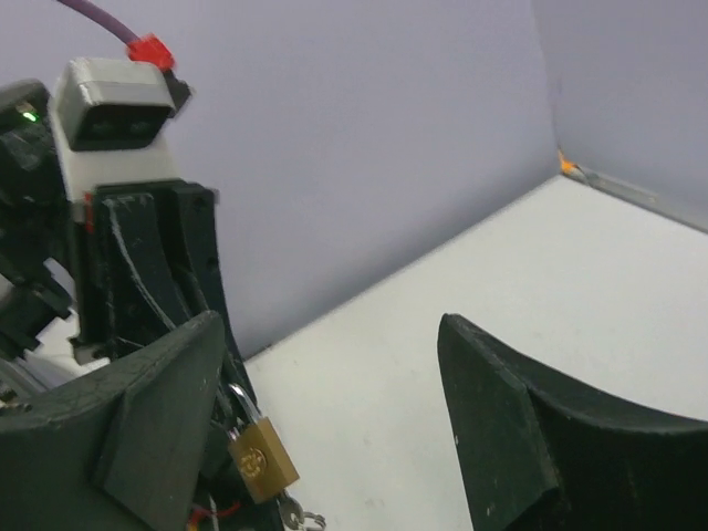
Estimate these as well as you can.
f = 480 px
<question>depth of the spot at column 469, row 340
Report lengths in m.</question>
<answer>approx. 0.118 m</answer>
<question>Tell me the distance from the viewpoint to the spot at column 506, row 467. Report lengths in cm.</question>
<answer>approx. 9.2 cm</answer>
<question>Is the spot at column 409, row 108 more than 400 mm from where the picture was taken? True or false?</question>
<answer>true</answer>
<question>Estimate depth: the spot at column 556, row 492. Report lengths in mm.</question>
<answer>approx. 72 mm</answer>
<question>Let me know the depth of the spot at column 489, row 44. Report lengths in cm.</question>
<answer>approx. 81.6 cm</answer>
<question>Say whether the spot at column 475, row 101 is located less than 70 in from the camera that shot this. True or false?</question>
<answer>true</answer>
